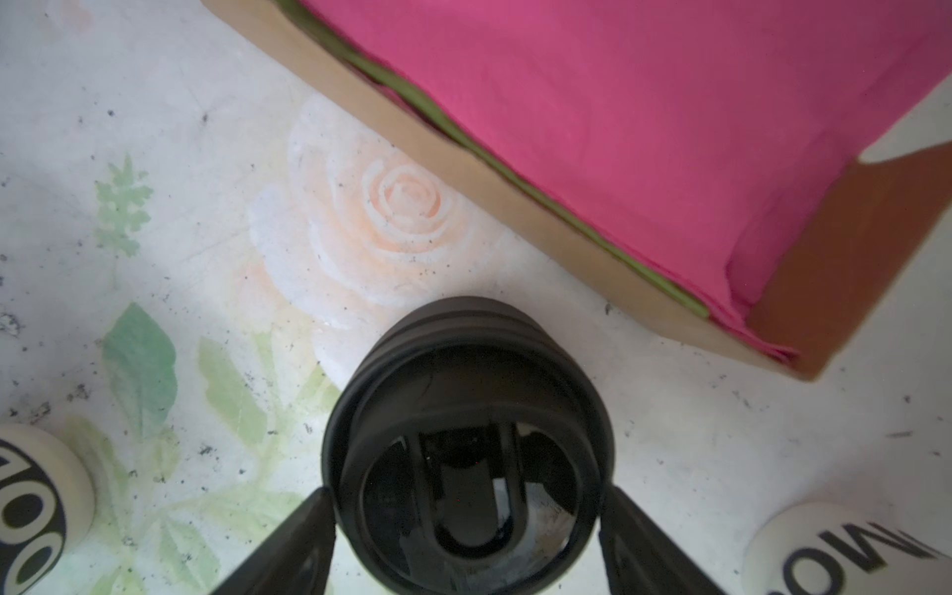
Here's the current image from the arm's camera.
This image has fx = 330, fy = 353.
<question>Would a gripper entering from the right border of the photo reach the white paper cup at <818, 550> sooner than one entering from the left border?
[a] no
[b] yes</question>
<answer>b</answer>
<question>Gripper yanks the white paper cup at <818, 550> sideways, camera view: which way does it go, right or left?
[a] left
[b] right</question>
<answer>a</answer>
